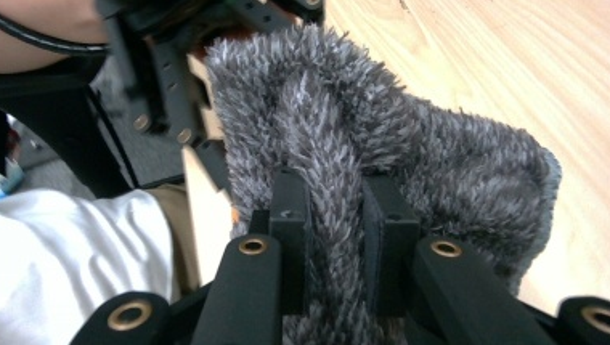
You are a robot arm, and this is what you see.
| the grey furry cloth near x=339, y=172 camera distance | 3.3 in. |
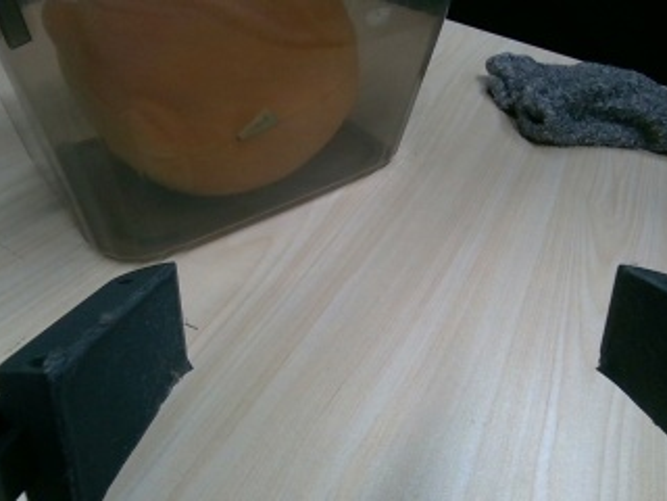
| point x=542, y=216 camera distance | 11.0 in. |
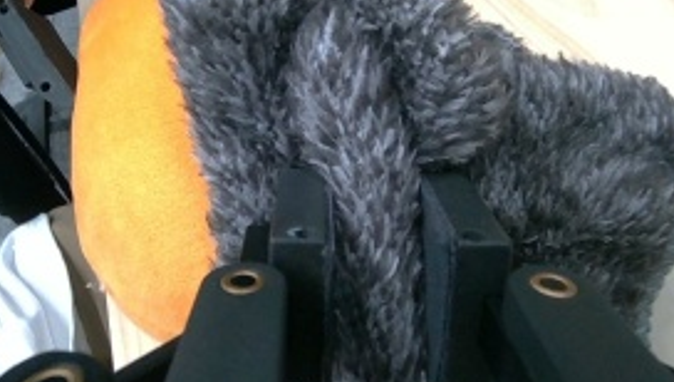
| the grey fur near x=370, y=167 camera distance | 3.3 in. |
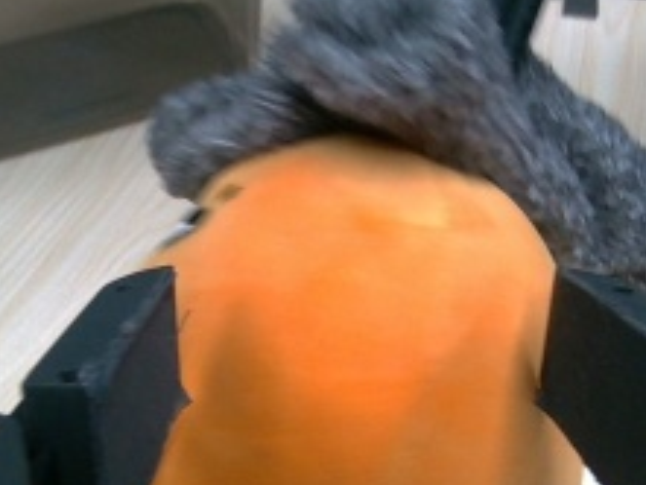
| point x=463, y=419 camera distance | 4.1 in. |
